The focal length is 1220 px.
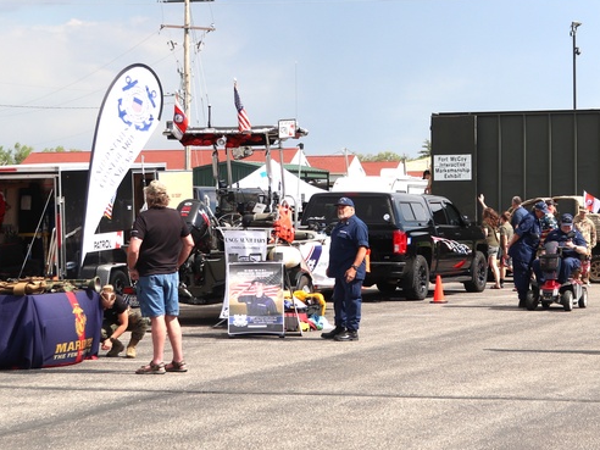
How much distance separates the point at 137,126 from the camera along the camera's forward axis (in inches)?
680

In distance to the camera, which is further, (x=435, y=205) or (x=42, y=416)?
(x=435, y=205)

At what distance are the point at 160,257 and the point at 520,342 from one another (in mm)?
4922

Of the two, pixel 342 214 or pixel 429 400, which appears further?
pixel 342 214

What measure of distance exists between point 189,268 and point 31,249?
350 centimetres

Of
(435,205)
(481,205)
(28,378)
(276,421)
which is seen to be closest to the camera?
(276,421)

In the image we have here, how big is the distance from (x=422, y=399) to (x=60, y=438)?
3.07 m

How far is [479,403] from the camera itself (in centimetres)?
987

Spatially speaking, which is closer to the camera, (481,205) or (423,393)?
(423,393)

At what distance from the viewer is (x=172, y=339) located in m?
11.9

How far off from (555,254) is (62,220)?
761 centimetres

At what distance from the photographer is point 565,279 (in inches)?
758

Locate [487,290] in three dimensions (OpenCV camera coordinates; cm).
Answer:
(399, 141, 2591)

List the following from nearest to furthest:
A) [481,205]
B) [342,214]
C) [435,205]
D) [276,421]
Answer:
1. [276,421]
2. [342,214]
3. [435,205]
4. [481,205]

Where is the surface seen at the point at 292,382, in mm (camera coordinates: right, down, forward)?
(-69, 1442, 11279)

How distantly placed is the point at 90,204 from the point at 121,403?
6681mm

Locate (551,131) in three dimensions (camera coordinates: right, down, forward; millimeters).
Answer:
(6901, -2573, 33104)

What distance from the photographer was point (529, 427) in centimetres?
870

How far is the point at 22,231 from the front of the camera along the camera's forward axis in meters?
20.3

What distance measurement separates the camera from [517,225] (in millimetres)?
20094

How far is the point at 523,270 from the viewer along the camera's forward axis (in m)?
19.8

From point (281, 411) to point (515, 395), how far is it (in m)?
2.07

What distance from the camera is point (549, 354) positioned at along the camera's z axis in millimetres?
13271
